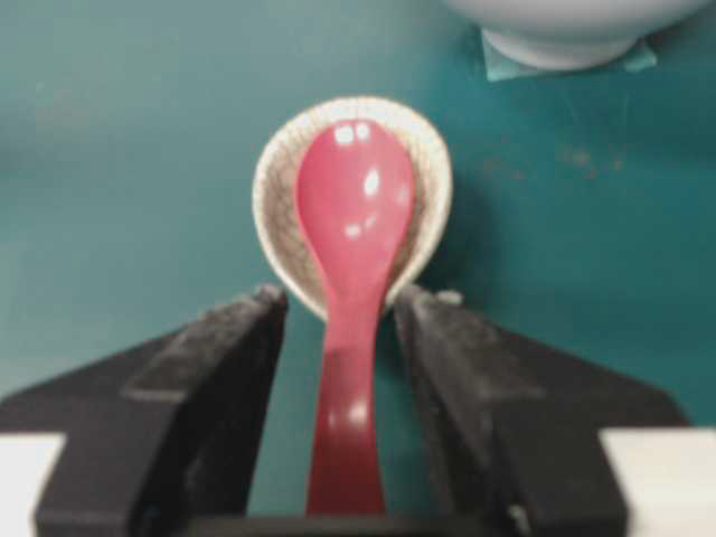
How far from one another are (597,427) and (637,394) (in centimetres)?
1.0

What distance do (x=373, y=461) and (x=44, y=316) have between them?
0.440 ft

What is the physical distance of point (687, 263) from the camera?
0.758 feet

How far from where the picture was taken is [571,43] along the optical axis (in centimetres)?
24.1

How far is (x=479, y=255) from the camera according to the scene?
241 mm

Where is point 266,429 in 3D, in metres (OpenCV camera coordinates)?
(-0.025, 0.044, 0.211)

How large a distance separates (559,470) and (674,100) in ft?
0.796

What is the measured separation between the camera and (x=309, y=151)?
0.797ft

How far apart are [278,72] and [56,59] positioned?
0.351ft

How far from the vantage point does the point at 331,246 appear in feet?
0.727

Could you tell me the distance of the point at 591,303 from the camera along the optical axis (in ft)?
0.740

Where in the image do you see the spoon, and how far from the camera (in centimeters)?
(352, 213), 23.0 centimeters

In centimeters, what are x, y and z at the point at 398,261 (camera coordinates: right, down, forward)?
(1.4, -0.5, 22.0)

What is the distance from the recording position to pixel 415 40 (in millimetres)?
315

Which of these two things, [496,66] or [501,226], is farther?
[496,66]

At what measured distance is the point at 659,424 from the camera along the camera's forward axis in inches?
3.17

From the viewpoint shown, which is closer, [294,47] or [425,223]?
[425,223]

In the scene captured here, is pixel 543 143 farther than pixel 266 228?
Yes
